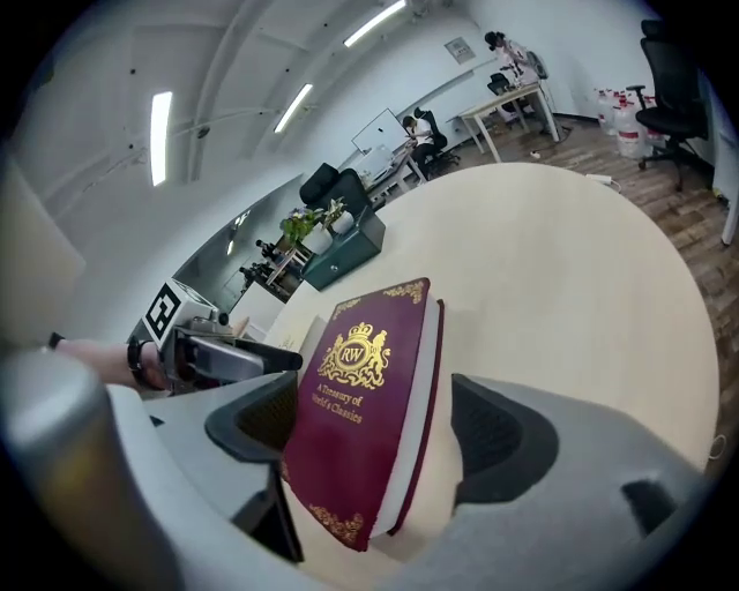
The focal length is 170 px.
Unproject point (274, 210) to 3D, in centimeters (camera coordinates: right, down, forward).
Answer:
(-313.3, -256.0, 486.2)

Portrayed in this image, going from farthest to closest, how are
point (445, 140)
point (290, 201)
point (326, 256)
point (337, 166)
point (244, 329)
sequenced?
point (290, 201) > point (337, 166) > point (445, 140) > point (244, 329) > point (326, 256)

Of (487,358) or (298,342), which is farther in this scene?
(298,342)

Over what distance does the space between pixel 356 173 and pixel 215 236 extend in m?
3.299

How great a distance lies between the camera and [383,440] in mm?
98

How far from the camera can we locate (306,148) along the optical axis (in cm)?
382.6

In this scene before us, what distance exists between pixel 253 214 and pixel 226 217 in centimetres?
225.6

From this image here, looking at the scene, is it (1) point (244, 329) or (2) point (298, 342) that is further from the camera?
(1) point (244, 329)

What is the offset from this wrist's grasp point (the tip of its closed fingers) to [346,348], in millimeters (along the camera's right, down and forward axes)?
(-20, 11, 78)

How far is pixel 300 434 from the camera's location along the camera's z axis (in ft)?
0.480

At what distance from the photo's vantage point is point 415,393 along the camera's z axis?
0.403ft

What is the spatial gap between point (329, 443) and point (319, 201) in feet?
4.781

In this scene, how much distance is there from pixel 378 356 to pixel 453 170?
11.598 ft

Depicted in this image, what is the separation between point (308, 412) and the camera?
0.518 feet

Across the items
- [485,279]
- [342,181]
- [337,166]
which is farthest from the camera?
[337,166]

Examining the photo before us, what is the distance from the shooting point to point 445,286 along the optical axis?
0.211 metres

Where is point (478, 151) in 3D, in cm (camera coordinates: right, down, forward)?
(192.4, -249.9, 233.4)

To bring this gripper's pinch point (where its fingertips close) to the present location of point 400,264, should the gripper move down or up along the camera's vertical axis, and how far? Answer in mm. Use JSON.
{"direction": "up", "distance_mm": 100}

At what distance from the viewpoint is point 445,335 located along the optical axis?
17.0 centimetres

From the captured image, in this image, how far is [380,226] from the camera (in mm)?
460

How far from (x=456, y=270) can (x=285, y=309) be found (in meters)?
0.715

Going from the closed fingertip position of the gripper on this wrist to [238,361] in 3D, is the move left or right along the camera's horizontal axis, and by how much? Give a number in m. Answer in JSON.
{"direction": "left", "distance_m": 0.119}

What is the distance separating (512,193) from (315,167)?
18.296 ft

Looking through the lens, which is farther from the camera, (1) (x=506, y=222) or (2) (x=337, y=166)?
(2) (x=337, y=166)

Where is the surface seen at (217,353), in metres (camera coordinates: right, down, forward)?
(-0.152, 0.063, 0.132)

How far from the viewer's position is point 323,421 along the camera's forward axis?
13.8 centimetres

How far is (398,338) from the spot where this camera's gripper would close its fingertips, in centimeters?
5.4
